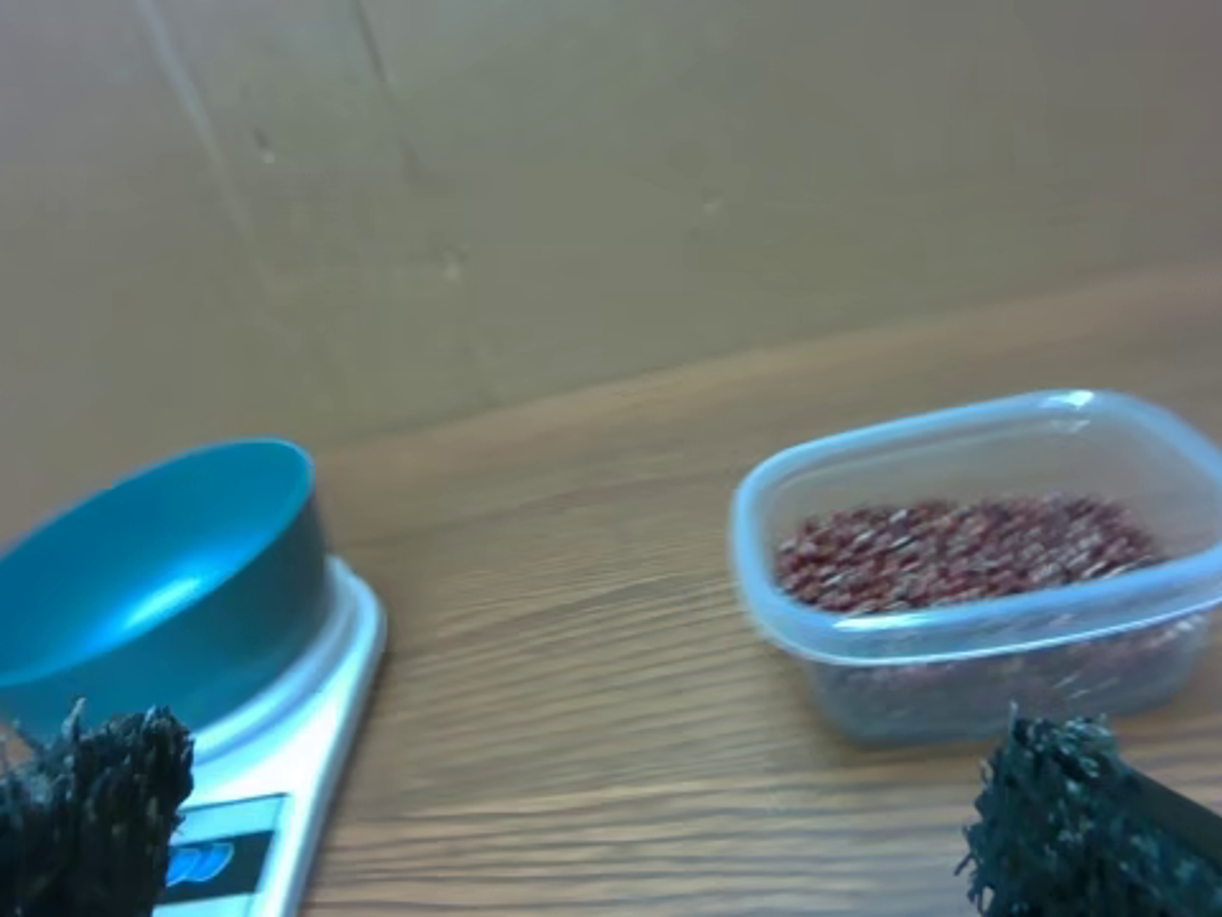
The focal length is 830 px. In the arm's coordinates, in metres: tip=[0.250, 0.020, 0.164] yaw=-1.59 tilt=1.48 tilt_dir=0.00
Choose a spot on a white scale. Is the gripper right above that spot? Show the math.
White scale: pixel (271, 752)
Where the gripper would land: below the image
Error right in the image ≈ -0.178 m
Error up in the image ≈ 0.168 m
Image right, in the arm's axes = (cos(yaw), sin(yaw)) = (cos(-1.59), sin(-1.59)) = (-0.019, -1.000)
Image up, in the arm's axes = (-sin(yaw), cos(yaw)) = (1.000, -0.019)
Move = error right · image right + error up · image up = -0.178 · (-0.019, -1.000) + 0.168 · (1.000, -0.019) = (0.171, 0.175) m
New position = tip + move = (0.250, 0.020) + (0.171, 0.175) = (0.421, 0.195) m
Distance to move = √(0.171² + 0.175²) = 0.245 m
Lined up (within 0.02 m)? 0.245 ≥ 0.02, so no
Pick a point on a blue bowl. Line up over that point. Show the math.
Blue bowl: pixel (77, 602)
Where the gripper would land: below the image
Error right in the image ≈ -0.298 m
Error up in the image ≈ 0.252 m
Image right, in the arm's axes = (cos(yaw), sin(yaw)) = (cos(-1.59), sin(-1.59)) = (-0.019, -1.000)
Image up, in the arm's axes = (-sin(yaw), cos(yaw)) = (1.000, -0.019)
Move = error right · image right + error up · image up = -0.298 · (-0.019, -1.000) + 0.252 · (1.000, -0.019) = (0.258, 0.293) m
New position = tip + move = (0.250, 0.020) + (0.258, 0.293) = (0.508, 0.313) m
Distance to move = √(0.258² + 0.293²) = 0.390 m
Already lined up (within 0.02 m)? 0.390 ≥ 0.02, so no
